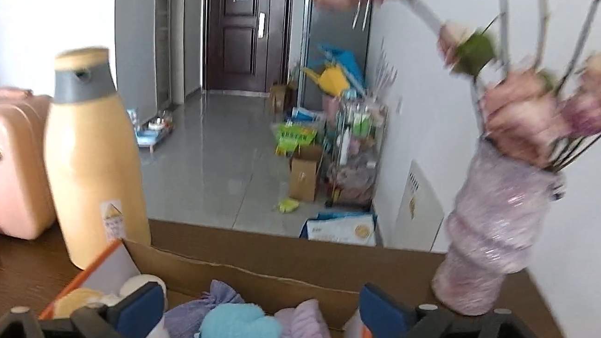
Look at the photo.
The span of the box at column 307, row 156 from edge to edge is 174 mm.
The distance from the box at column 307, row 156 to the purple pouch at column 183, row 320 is 1913 mm.
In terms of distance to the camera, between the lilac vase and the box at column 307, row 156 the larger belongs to the box.
